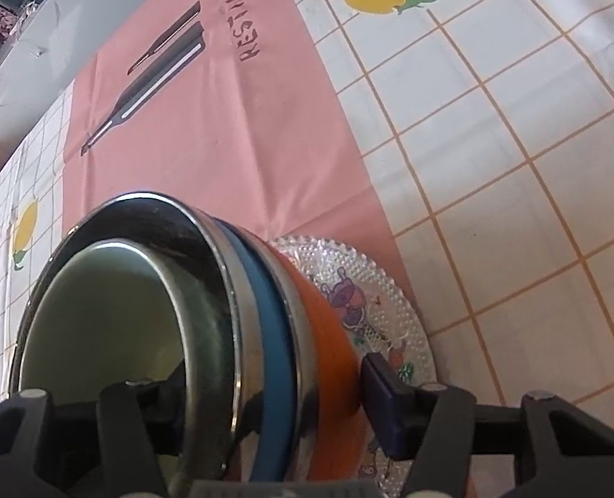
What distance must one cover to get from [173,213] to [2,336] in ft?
1.455

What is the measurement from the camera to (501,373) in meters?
0.169

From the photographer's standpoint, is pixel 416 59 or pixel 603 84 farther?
pixel 416 59

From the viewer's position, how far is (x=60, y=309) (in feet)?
0.484

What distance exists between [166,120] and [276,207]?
14.9 centimetres

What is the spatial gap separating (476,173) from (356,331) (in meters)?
0.083

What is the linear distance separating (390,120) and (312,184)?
0.168 ft

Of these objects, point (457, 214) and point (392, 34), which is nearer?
point (457, 214)

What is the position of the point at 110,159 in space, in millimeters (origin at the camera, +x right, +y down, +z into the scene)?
(-166, -76, 388)

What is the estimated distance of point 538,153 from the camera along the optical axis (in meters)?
0.182

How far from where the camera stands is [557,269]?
167 millimetres

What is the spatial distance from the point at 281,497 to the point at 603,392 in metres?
0.139

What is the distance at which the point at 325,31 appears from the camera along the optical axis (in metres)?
0.278

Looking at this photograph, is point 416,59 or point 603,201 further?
point 416,59

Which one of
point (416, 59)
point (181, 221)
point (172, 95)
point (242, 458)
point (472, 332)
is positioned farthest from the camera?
point (172, 95)

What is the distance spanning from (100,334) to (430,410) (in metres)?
0.113

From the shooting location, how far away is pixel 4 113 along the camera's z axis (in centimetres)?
157.3

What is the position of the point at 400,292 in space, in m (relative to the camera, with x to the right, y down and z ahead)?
(0.035, 0.016, 0.183)

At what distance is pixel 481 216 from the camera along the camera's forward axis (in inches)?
7.52

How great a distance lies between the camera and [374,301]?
0.190m

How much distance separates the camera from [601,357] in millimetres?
148

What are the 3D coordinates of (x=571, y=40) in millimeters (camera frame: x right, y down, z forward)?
(120, -93, 183)

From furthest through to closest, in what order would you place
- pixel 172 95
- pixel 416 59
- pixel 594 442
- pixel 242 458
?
pixel 172 95 > pixel 416 59 > pixel 242 458 > pixel 594 442
